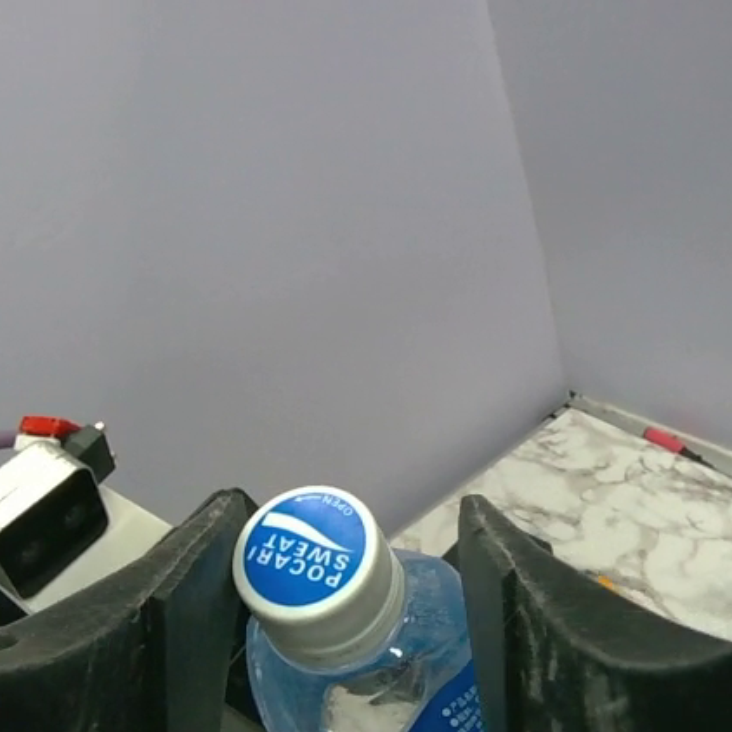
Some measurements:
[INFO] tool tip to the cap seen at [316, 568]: 0.029 metres
